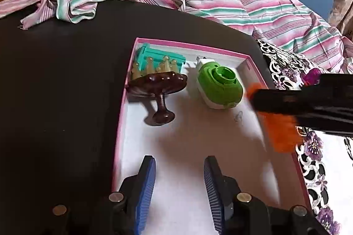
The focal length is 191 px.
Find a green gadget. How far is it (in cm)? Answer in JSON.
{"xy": [219, 85], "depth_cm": 21.5}
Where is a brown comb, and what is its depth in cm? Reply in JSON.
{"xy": [159, 86], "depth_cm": 18.5}
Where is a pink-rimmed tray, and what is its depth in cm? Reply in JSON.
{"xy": [125, 108], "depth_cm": 18.7}
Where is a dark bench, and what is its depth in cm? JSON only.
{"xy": [29, 111], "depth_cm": 17.4}
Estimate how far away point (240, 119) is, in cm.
23.8
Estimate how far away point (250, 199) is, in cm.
7.4
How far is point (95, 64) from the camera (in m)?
0.246
